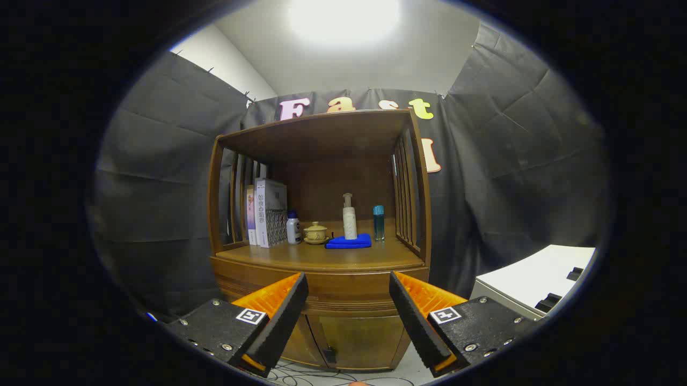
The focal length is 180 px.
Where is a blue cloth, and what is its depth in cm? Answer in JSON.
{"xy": [337, 243], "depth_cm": 53.0}
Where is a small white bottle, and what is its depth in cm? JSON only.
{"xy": [349, 210], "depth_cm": 61.9}
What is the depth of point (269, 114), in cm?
136.8
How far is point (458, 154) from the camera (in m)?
1.088
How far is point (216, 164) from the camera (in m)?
0.393
